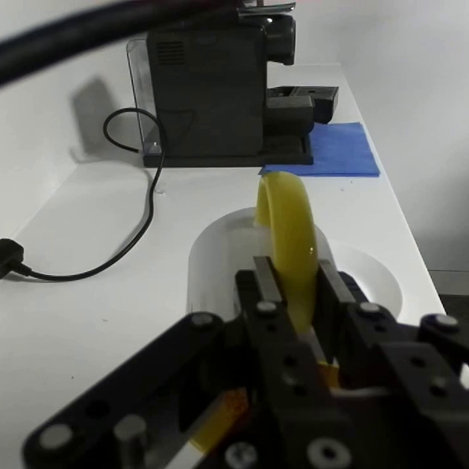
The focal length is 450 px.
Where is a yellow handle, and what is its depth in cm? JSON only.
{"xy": [284, 209], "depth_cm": 16.2}
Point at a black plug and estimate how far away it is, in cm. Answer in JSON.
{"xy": [3, 255], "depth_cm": 56.7}
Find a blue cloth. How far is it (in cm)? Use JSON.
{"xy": [342, 154], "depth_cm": 82.7}
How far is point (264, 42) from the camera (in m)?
0.70
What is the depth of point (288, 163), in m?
0.81
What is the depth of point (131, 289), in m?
0.55
